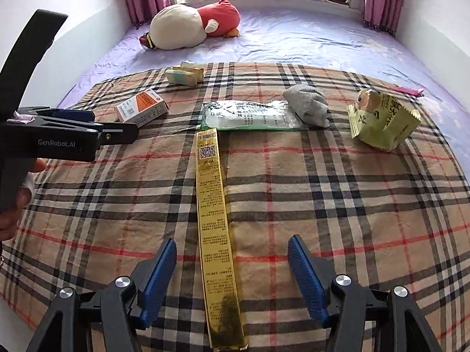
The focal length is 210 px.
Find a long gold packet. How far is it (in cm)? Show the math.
Location: (217, 220)
Endpoints: (198, 243), (230, 238)
Apparent size = √((230 - 198)² + (243 - 238)²) = 32 px
Actual size ≈ 1.8 cm
Depth = focal length · actual size / apparent size = 210 · 1.8 / 32 = 11.8 cm
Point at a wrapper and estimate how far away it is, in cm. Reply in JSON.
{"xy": [381, 121], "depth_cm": 15.1}
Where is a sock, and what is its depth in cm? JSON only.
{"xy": [306, 105], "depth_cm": 16.7}
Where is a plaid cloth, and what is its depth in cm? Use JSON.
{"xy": [337, 200], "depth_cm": 13.8}
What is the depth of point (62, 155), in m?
0.100
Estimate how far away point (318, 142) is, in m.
0.169
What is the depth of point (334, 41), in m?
0.888
